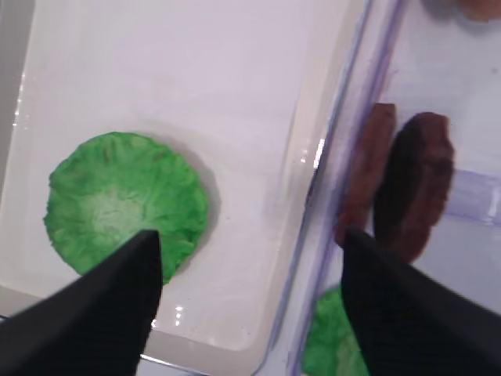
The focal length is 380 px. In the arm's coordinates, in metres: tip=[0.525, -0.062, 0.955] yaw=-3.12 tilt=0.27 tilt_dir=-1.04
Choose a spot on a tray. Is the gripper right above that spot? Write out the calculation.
Tray: pixel (237, 93)
Going straight down, the gripper lands at: (280, 177)
Error right in the picture ≈ -0.033 m
Error up in the picture ≈ 0.063 m
Picture right, in the arm's axes = (cos(yaw), sin(yaw)) = (cos(-3.12), sin(-3.12)) = (-1.000, -0.022)
Picture up, in the arm's axes = (-sin(yaw), cos(yaw)) = (0.022, -1.000)
Move = error right * picture right + error up * picture up = -0.033 * (-1.000, -0.022) + 0.063 * (0.022, -1.000) = (0.034, -0.062) m
New position = tip + move = (0.525, -0.062) + (0.034, -0.062) = (0.559, -0.124) m
Distance to move = sqrt(0.034^2 + (-0.062)^2) = 0.071 m
Lined up (within 0.02 m)? 0.071 >= 0.02, so no
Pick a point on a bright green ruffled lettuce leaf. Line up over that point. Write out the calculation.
Bright green ruffled lettuce leaf: pixel (122, 184)
Going straight down, the gripper lands at: (280, 177)
Error right in the picture ≈ -0.115 m
Error up in the picture ≈ -0.005 m
Picture right, in the arm's axes = (cos(yaw), sin(yaw)) = (cos(-3.12), sin(-3.12)) = (-1.000, -0.022)
Picture up, in the arm's axes = (-sin(yaw), cos(yaw)) = (0.022, -1.000)
Move = error right * picture right + error up * picture up = -0.115 * (-1.000, -0.022) + (-0.005) * (0.022, -1.000) = (0.115, 0.008) m
New position = tip + move = (0.525, -0.062) + (0.115, 0.008) = (0.640, -0.054) m
Distance to move = sqrt(0.115^2 + 0.008^2) = 0.115 m
Lined up to begin with (within 0.02 m)? 0.115 >= 0.02, so no
